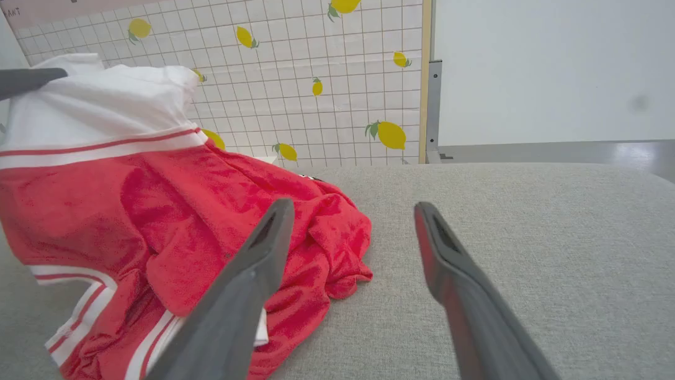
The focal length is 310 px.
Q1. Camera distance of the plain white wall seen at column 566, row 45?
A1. 85.8 cm

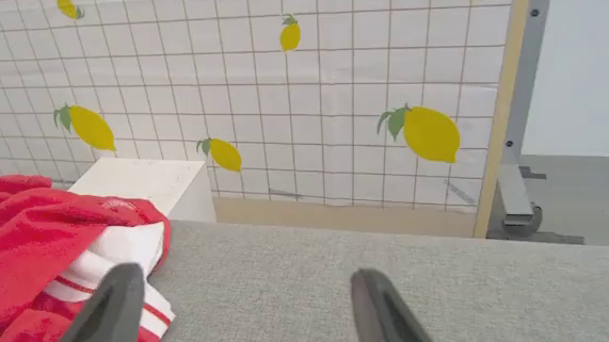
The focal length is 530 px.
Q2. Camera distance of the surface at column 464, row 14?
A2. 74.3 cm

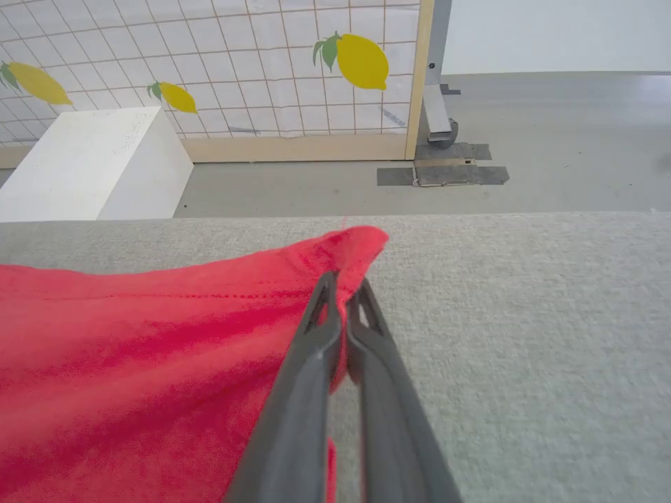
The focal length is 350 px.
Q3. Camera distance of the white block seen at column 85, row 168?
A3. 55.6 cm

